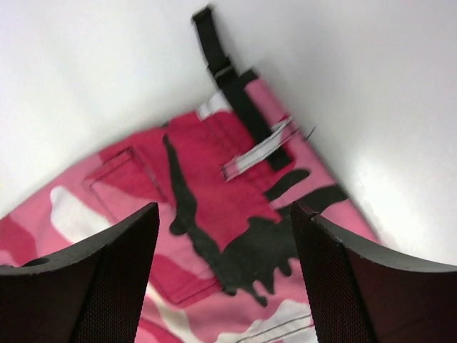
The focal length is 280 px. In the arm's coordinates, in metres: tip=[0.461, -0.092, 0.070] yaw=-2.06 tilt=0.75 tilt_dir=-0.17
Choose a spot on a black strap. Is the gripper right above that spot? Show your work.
Black strap: pixel (230, 83)
Going straight down, the gripper lands at: (239, 194)
Gap right in the image ≈ -0.006 m
Gap up in the image ≈ 0.071 m
Image right, in the arm's axes = (cos(yaw), sin(yaw)) = (cos(-2.06), sin(-2.06)) = (-0.470, -0.883)
Image up, in the arm's axes = (-sin(yaw), cos(yaw)) = (0.883, -0.470)
Move = gap right · image right + gap up · image up = -0.006 · (-0.470, -0.883) + 0.071 · (0.883, -0.470) = (0.066, -0.028) m
New position = tip + move = (0.461, -0.092) + (0.066, -0.028) = (0.527, -0.120) m
Length of the move = √(0.066² + (-0.028)²) = 0.072 m
Lined up (within 0.02 m)? 0.072 ≥ 0.02, so no
